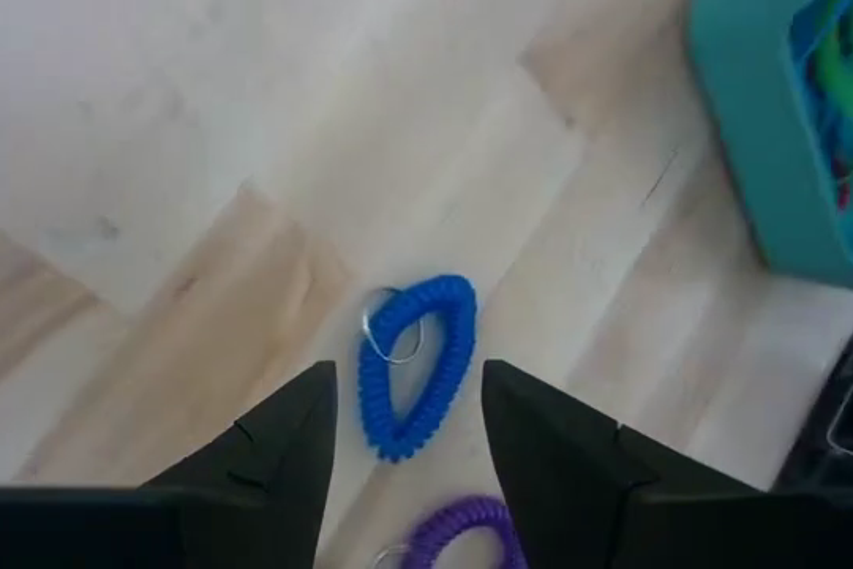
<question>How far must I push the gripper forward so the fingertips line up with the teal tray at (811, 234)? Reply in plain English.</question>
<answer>Projected onto the approach axis, the distance from the fingertips to the teal tray at (811, 234) comes to 0.091 m.</answer>
